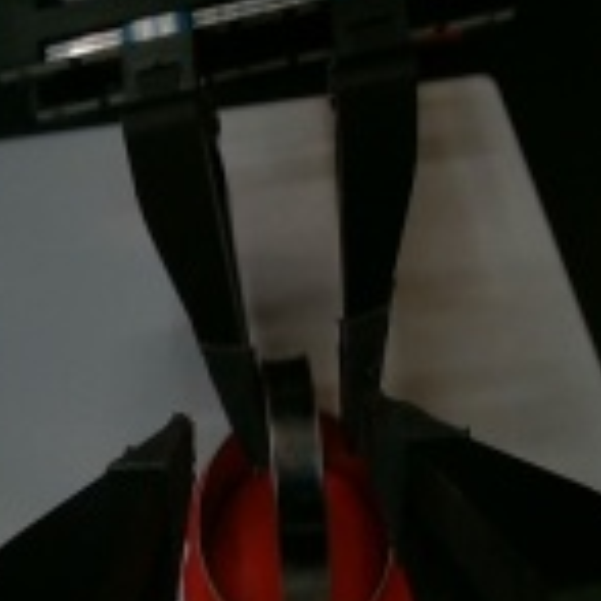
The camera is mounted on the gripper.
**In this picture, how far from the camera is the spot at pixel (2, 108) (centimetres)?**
32.6 centimetres

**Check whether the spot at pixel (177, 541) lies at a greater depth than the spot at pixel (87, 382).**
no

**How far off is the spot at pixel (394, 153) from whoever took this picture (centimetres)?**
16.5 centimetres

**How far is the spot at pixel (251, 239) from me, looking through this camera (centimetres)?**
27.6 centimetres

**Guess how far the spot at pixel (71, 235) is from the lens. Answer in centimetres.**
28.0 centimetres

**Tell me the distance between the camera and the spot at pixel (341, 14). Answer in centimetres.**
15.7 centimetres

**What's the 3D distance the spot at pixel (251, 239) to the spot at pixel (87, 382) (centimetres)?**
8.2 centimetres

